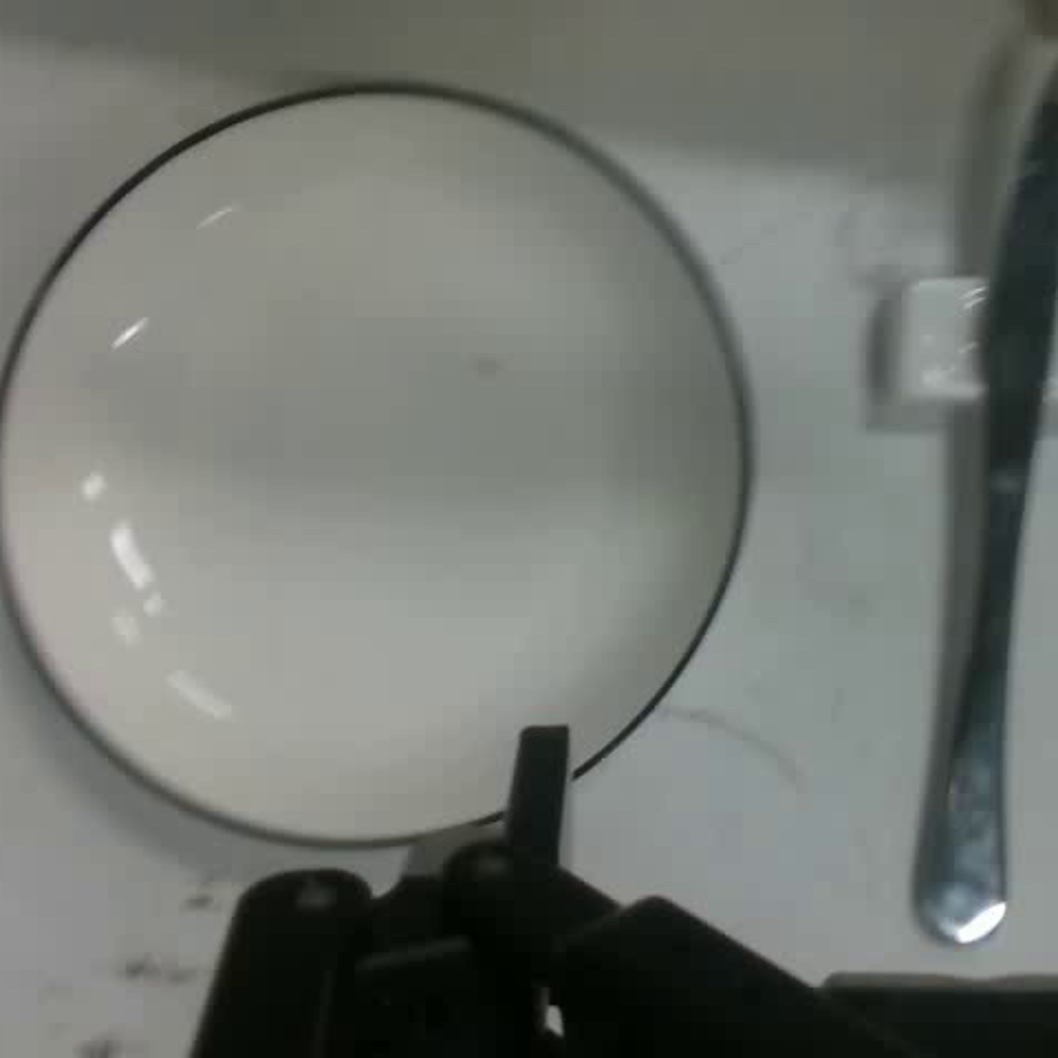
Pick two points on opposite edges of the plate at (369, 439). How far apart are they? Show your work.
Actual span ~ 18.1 cm
Edge pixels: (0, 554), (736, 370)
Span in the image = sqrt((736 - 0)**2 + (554 - 370)**2) = 759 px
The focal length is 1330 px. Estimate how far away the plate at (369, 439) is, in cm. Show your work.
Distance = focal length * actual span / span in the image = 1330 * 18.1 / 759 = 31.7 cm
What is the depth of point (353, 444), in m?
0.334
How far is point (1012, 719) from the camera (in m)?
0.331
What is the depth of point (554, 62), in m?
0.349
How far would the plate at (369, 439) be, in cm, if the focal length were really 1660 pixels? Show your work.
Distance = focal length * actual span / span in the image = 1660 * 18.1 / 759 = 39.6 cm
